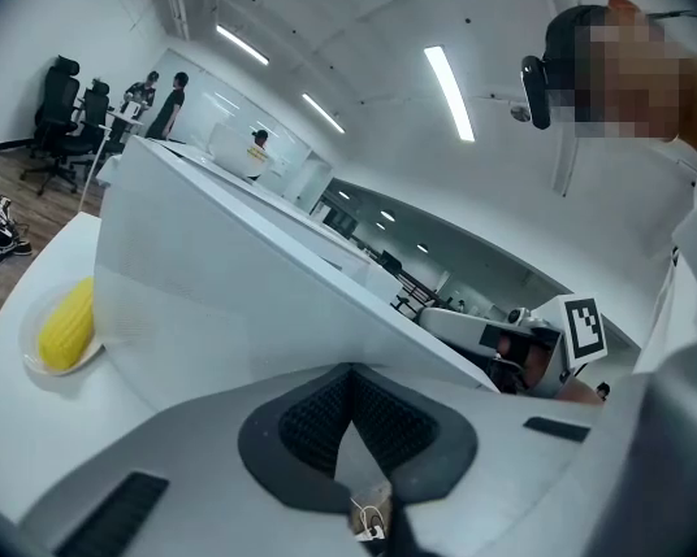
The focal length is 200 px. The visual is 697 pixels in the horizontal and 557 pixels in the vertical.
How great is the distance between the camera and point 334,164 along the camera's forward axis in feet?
16.930

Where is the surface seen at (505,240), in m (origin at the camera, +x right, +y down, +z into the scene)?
(2.364, -0.548, 2.458)

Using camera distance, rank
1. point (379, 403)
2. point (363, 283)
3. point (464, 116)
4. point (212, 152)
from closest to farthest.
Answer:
point (379, 403) → point (212, 152) → point (363, 283) → point (464, 116)

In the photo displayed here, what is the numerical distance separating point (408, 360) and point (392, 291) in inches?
11.52

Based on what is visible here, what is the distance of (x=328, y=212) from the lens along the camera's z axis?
3.666 metres

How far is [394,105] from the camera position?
3075mm

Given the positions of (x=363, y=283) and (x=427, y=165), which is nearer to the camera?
(x=363, y=283)

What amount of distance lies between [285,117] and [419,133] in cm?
322.2

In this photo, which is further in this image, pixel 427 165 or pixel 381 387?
pixel 427 165

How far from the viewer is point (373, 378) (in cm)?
9.4

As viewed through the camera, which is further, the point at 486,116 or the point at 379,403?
the point at 486,116

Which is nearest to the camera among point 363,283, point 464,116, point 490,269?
point 363,283

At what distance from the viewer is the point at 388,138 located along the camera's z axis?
13.490ft

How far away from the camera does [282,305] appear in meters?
0.106

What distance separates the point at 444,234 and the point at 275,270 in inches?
216.25

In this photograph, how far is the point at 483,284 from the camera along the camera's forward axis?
466.7cm

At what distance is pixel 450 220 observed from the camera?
120.11 inches

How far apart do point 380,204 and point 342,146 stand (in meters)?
2.090

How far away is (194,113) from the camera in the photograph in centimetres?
279.1

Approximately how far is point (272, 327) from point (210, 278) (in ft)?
0.160

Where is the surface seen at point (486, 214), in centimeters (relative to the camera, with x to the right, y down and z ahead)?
(223.8, -101.2, 268.0)

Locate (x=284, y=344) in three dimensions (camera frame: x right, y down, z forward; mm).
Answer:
(-37, 39, 108)

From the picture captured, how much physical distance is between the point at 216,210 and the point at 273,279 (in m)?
0.056
